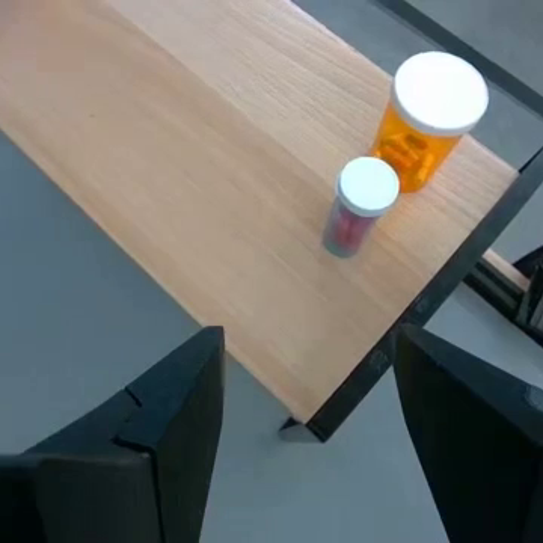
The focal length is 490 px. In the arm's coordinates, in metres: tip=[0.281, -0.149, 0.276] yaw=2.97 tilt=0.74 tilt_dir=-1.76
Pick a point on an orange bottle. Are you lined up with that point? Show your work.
Orange bottle: pixel (439, 91)
Spot straight below the gripper: (290, 413)
Error right in the image ≈ 0.068 m
Error up in the image ≈ 0.137 m
Image right, in the arm's axes = (cos(yaw), sin(yaw)) = (cos(2.97), sin(2.97)) = (-0.985, 0.171)
Image up, in the arm's axes = (-sin(yaw), cos(yaw)) = (-0.171, -0.985)
Move = error right × image right + error up × image up = 0.068 × (-0.985, 0.171) + 0.137 × (-0.171, -0.985) = (-0.090, -0.123) m
Target = tip + move = (0.281, -0.149) + (-0.090, -0.123) = (0.191, -0.272) m
Distance to move = √((-0.090)² + (-0.123)²) = 0.152 m
Lined up (within 0.02 m)? 0.152 ≥ 0.02, so no
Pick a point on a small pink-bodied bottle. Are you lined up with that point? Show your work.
Small pink-bodied bottle: pixel (365, 198)
Spot straight below the gripper: (290, 413)
Error right in the image ≈ 0.030 m
Error up in the image ≈ 0.083 m
Image right, in the arm's axes = (cos(yaw), sin(yaw)) = (cos(2.97), sin(2.97)) = (-0.985, 0.171)
Image up, in the arm's axes = (-sin(yaw), cos(yaw)) = (-0.171, -0.985)
Move = error right × image right + error up × image up = 0.030 × (-0.985, 0.171) + 0.083 × (-0.171, -0.985) = (-0.044, -0.077) m
Target = tip + move = (0.281, -0.149) + (-0.044, -0.077) = (0.237, -0.226) m
Distance to move = √((-0.044)² + (-0.077)²) = 0.089 m
Lined up (within 0.02 m)? 0.089 ≥ 0.02, so no
